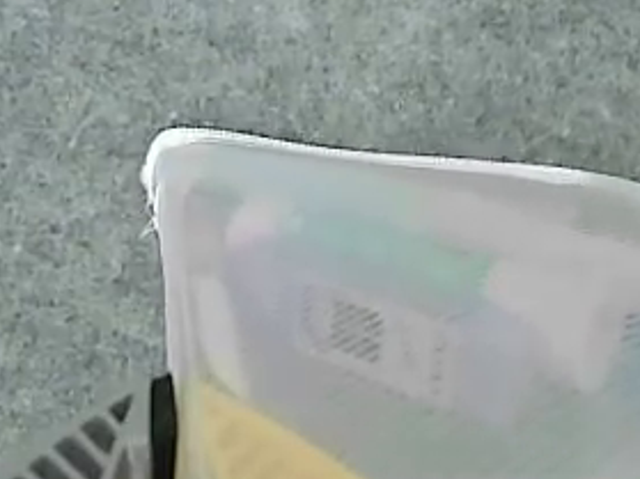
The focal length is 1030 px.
Operator: Estimate how far from the lens the spot at (469, 58) is.
a. 0.293 m
b. 0.168 m
c. 0.096 m
Robot: a
Operator: Estimate how far from the lens the spot at (154, 129) is.
a. 0.745 m
b. 0.444 m
c. 1.250 m
d. 0.265 m
Robot: d
Operator: Estimate how far from the lens the spot at (503, 17) is.
a. 0.137 m
b. 0.297 m
Robot: b
Operator: Estimate how far from the lens the spot at (487, 37) is.
a. 0.476 m
b. 0.295 m
c. 0.768 m
Robot: b
Operator: Estimate how far from the lens the spot at (30, 95) is.
a. 0.411 m
b. 0.255 m
Robot: b
